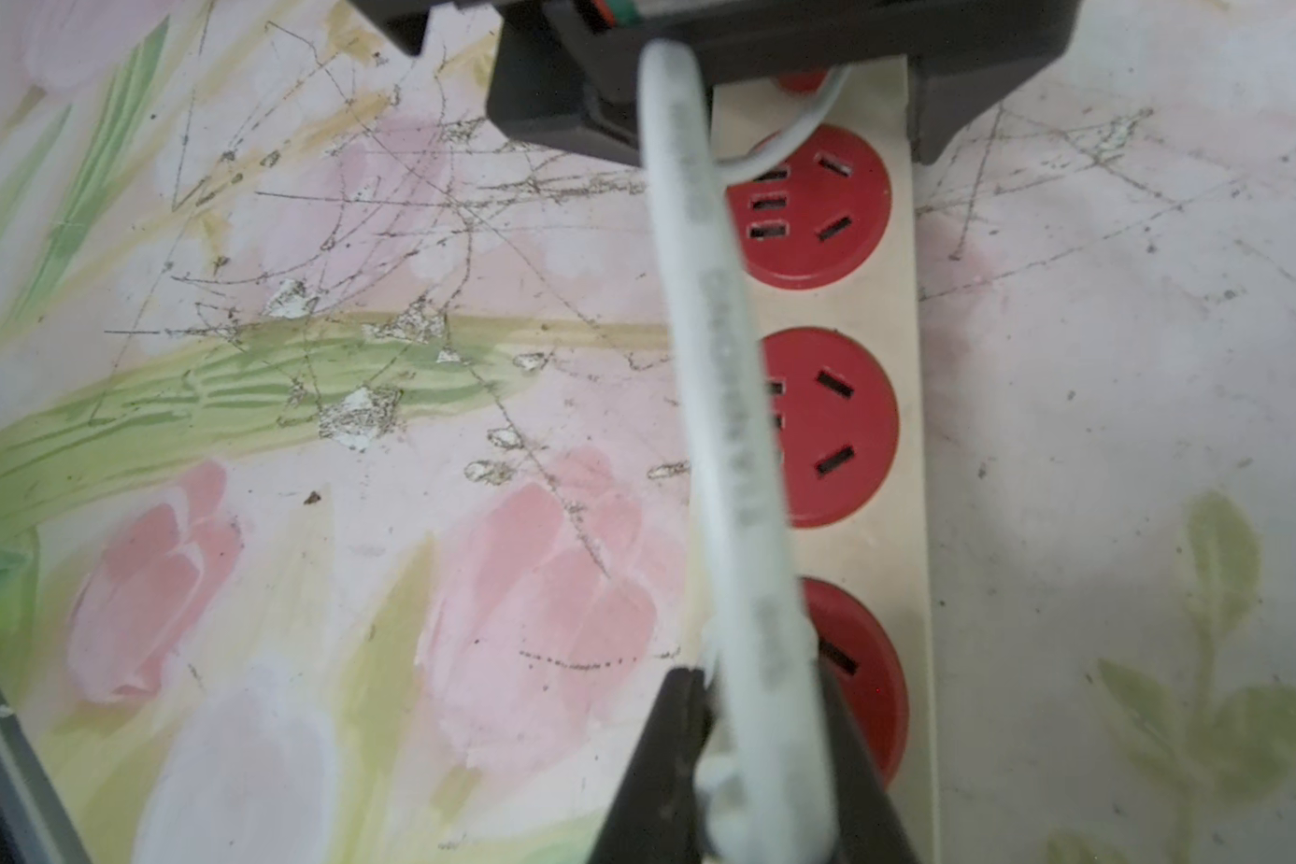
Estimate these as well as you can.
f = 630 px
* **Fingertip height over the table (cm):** 5.2
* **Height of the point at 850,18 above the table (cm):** 8.6
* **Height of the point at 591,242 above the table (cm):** 0.0
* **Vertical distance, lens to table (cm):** 15.5
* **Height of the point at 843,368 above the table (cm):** 3.2
